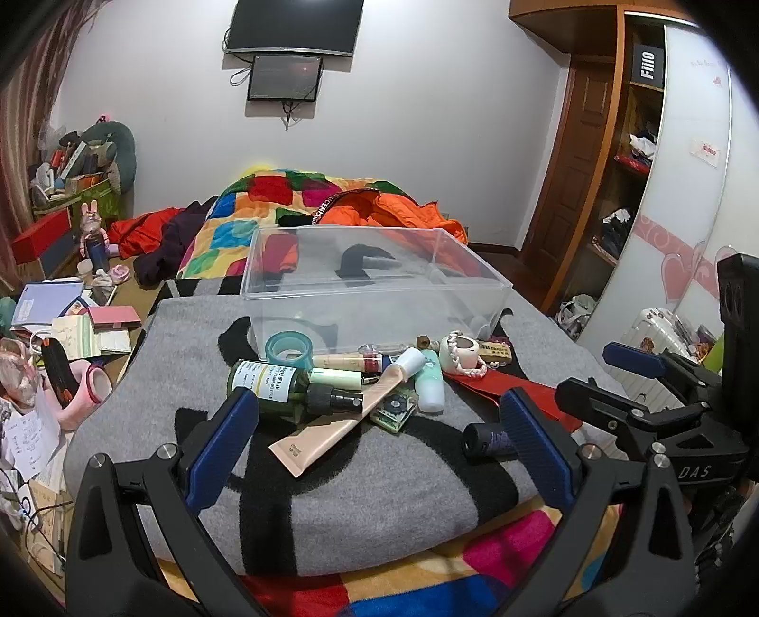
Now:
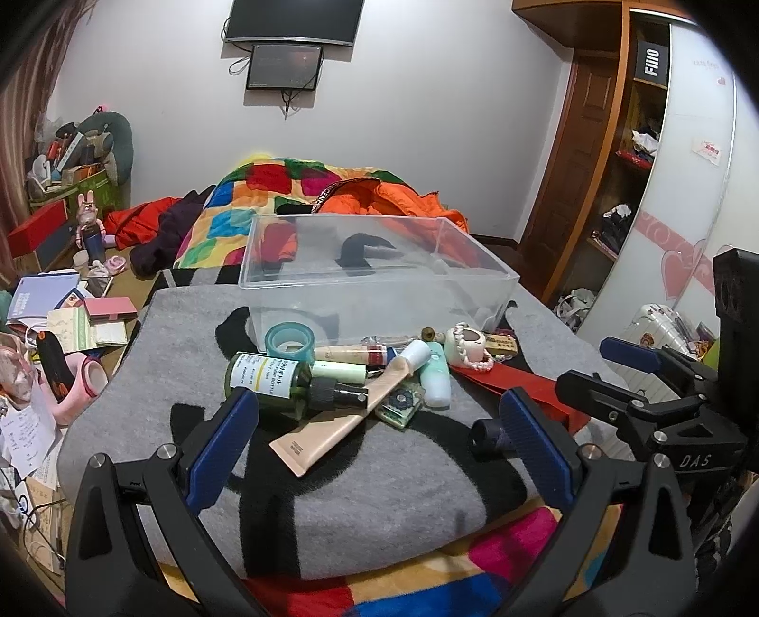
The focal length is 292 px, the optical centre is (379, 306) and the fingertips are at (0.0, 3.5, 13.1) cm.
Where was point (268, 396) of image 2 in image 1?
[268, 401]
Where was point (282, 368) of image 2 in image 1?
[280, 374]
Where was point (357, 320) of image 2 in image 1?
[355, 328]
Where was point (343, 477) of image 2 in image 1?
[339, 478]
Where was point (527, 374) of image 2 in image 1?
[522, 380]
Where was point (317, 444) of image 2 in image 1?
[314, 446]
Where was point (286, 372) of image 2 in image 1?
[284, 378]
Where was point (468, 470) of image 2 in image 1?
[461, 472]
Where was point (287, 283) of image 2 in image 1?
[287, 293]
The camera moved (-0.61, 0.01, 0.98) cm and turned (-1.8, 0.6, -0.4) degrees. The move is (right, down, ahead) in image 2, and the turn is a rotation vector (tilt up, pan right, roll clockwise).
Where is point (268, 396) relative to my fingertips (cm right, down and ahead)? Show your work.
In image 1: (268, 401)
Lens distortion: small
Without the rotation = (268, 401) rotated by (1.8, -0.6, 0.4) degrees = (265, 391)
Shift in y = 391 - 396 = -5 px, too small to triangulate
Estimated depth ≈ 16.5 cm
Right of the camera ≈ -6.9 cm
Down from the camera ≈ 5.6 cm
From the fingertips = (right, down, depth) - fingertips = (-6.9, 5.6, 16.5) - (0.0, 3.5, 13.1) = (-6.9, 2.1, 3.4) cm
If I closed now, would that point be between the fingertips? no
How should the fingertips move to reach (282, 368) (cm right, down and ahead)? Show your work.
In image 1: (280, 374)
Lens distortion: small
Without the rotation = (280, 374) rotated by (1.8, -0.6, 0.4) degrees = (277, 364)
Shift in x = 277 - 282 = -5 px, too small to triangulate
Estimated depth ≈ 17.5 cm
Right of the camera ≈ -6.2 cm
Down from the camera ≈ 3.9 cm
From the fingertips = (right, down, depth) - fingertips = (-6.2, 3.9, 17.5) - (0.0, 3.5, 13.1) = (-6.2, 0.4, 4.4) cm
If I closed now, would that point be between the fingertips? no
